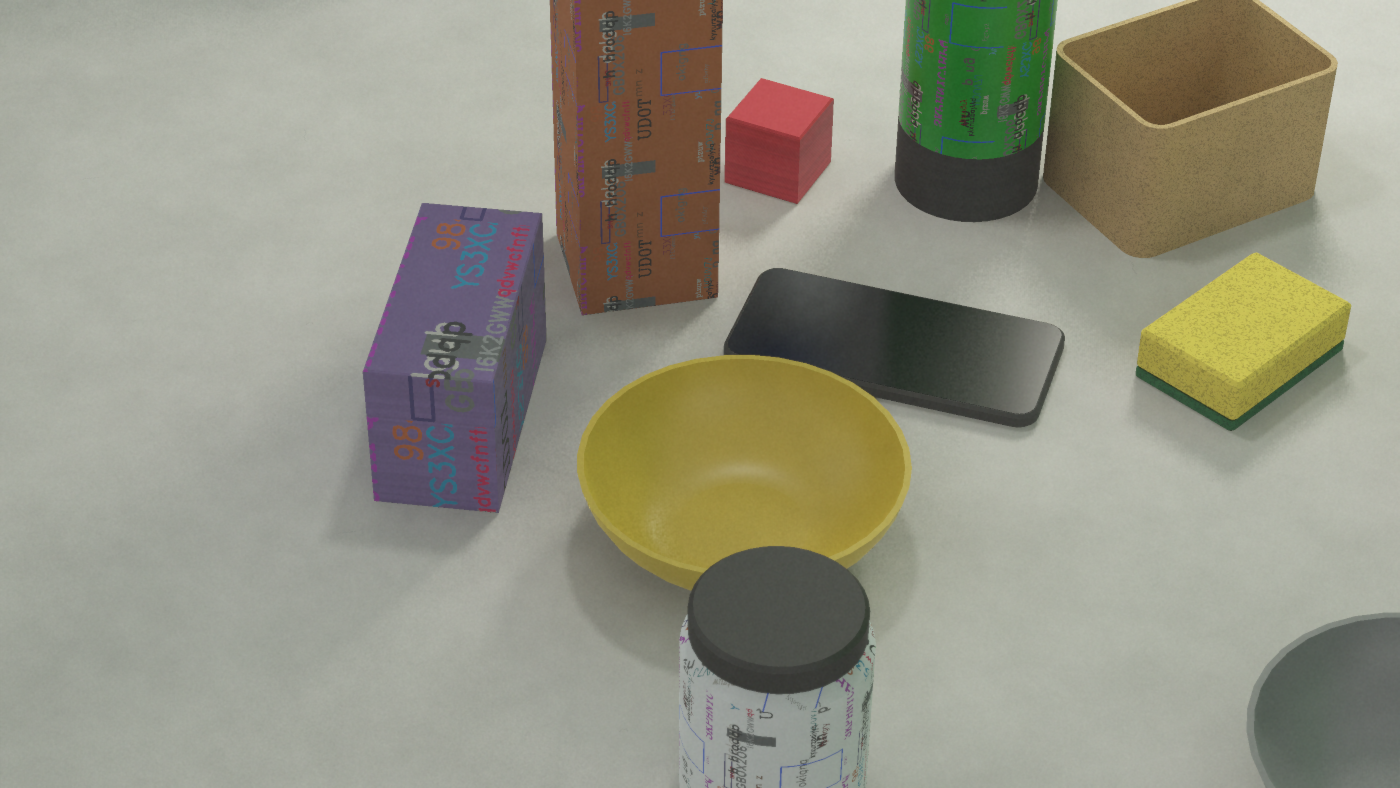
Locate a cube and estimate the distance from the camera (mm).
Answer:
(778,140), 1460 mm

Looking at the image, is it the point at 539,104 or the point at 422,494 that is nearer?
the point at 422,494

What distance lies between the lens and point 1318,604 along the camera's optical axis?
125.6cm

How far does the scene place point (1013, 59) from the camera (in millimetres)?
1409

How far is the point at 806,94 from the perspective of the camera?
148.4 cm

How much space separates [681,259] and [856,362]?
0.339 feet

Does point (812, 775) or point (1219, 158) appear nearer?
point (812, 775)

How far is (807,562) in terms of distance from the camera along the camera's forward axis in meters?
1.120

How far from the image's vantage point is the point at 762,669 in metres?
1.077

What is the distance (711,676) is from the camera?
109.5 centimetres

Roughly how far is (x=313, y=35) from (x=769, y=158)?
0.974 feet

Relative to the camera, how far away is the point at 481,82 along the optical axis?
156.5 centimetres

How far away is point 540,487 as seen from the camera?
1.310m

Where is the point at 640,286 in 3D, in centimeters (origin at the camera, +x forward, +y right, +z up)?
(140.4, -2.9, 5.3)

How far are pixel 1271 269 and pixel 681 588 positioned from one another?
13.84 inches

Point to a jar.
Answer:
(776,674)

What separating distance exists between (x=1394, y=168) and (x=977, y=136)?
24.2 cm

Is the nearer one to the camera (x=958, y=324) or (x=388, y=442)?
(x=388, y=442)

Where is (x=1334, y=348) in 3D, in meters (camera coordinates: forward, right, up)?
(1.385, 0.310, 0.022)
